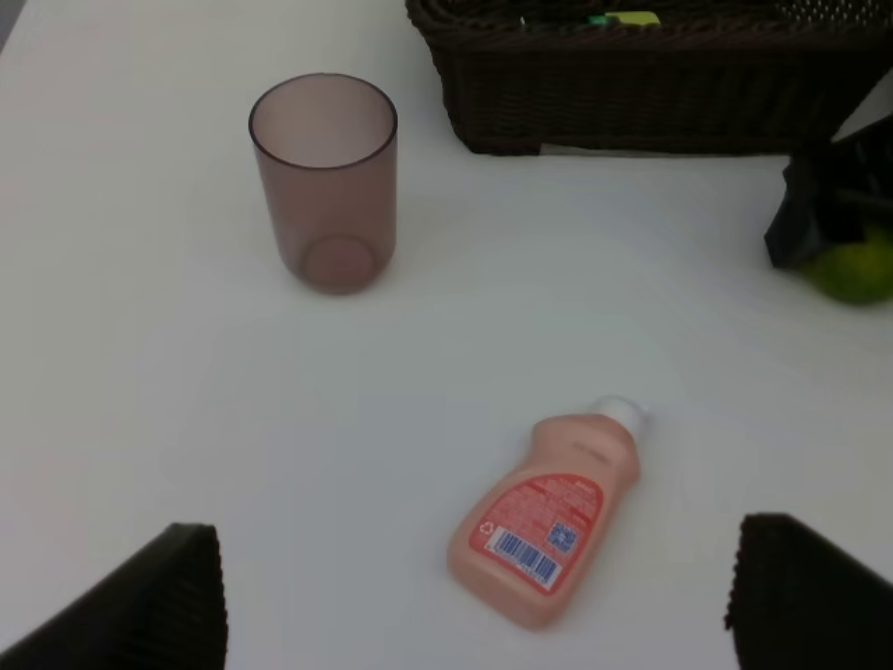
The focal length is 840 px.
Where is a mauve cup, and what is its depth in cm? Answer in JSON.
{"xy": [324, 129], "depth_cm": 43.8}
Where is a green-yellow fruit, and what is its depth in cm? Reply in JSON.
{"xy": [854, 272], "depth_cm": 45.0}
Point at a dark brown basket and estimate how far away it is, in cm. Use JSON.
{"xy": [733, 76], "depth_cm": 47.3}
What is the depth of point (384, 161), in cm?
39.5
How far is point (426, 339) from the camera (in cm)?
45.1
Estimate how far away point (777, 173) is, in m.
0.535
